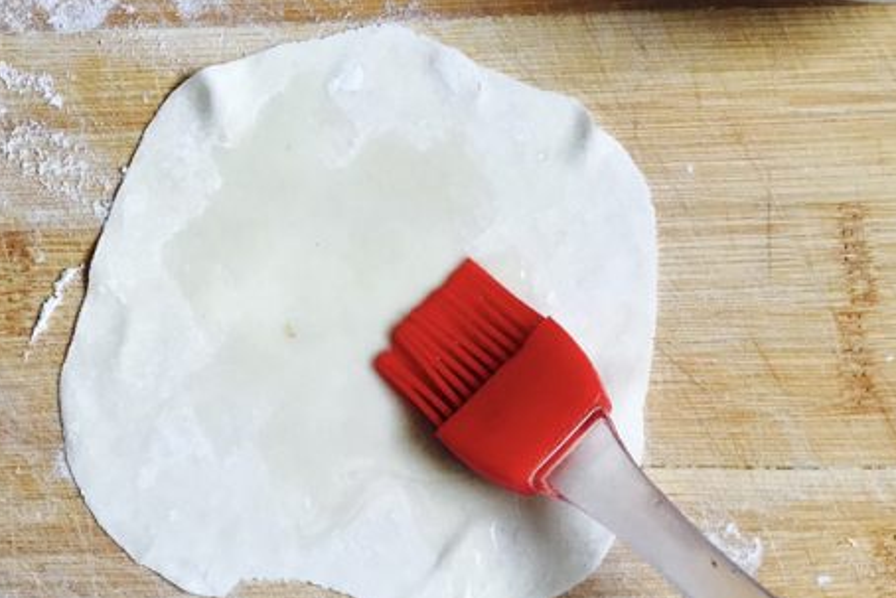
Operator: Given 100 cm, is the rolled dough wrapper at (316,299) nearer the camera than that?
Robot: yes
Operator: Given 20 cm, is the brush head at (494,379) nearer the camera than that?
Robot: no
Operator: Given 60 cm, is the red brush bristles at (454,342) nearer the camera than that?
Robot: yes
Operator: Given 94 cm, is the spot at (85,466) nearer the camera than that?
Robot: yes
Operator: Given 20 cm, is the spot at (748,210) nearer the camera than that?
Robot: no
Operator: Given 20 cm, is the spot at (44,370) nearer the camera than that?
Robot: no
